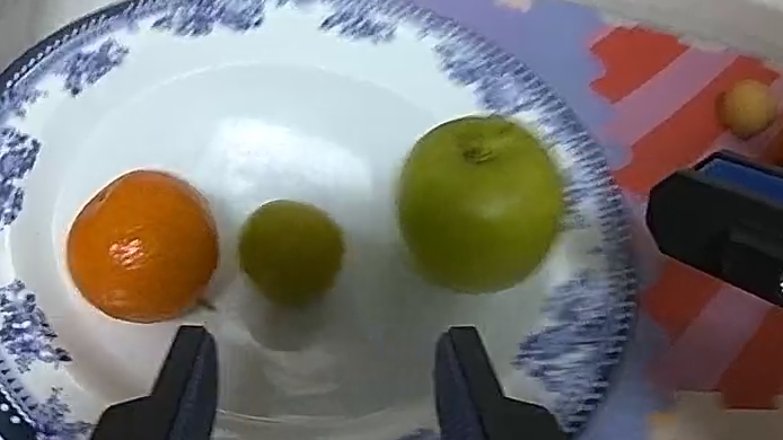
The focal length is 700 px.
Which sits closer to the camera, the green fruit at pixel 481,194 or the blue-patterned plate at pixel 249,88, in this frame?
The green fruit

